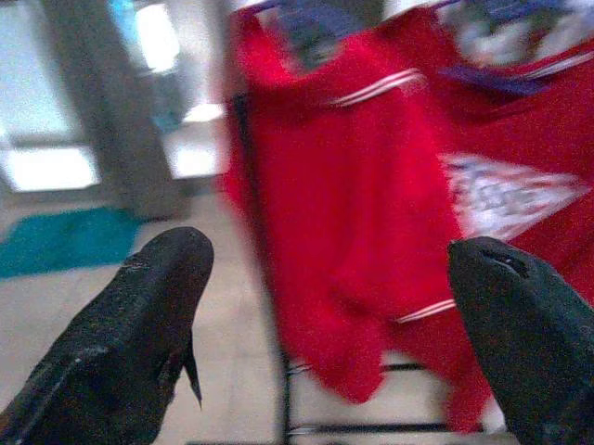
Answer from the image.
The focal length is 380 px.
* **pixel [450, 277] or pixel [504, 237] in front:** pixel [450, 277]
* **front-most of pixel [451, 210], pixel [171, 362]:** pixel [171, 362]
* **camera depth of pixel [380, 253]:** 40 centimetres
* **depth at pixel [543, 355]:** 7 centimetres
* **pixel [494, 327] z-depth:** 8 centimetres
